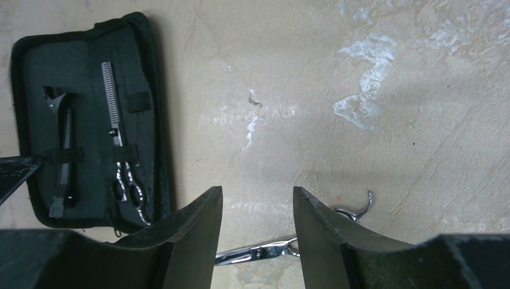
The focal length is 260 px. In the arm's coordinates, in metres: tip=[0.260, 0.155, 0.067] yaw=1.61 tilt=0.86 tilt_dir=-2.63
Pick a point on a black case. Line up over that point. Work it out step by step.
Black case: at (55, 60)
Where the gripper would land: (291, 177)
Gap right in the picture ≈ -0.256 m
Gap up in the picture ≈ 0.110 m
Picture right, in the arm's axes = (cos(yaw), sin(yaw)) = (cos(1.61), sin(1.61)) = (-0.039, 0.999)
Picture up, in the arm's axes = (-sin(yaw), cos(yaw)) = (-0.999, -0.039)
Move = gap right * picture right + gap up * picture up = -0.256 * (-0.039, 0.999) + 0.110 * (-0.999, -0.039) = (-0.100, -0.260) m
Goal = tip + move = (0.260, 0.155) + (-0.100, -0.260) = (0.160, -0.105) m
Length of the move = sqrt((-0.100)^2 + (-0.260)^2) = 0.279 m
Lined up before moving (within 0.02 m)? 0.279 >= 0.02, so no
